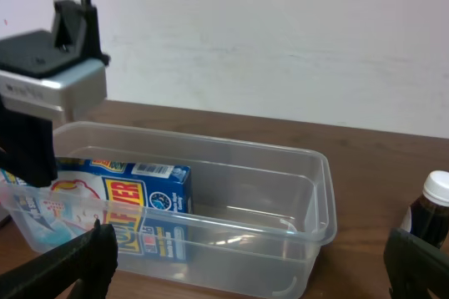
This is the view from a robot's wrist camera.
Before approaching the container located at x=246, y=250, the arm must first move 4 millimeters to the left and 93 millimeters down.
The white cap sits 238 millimeters from the camera.
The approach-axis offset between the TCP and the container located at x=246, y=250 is 92 millimeters.
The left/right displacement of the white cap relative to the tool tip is 172 millimeters to the right.
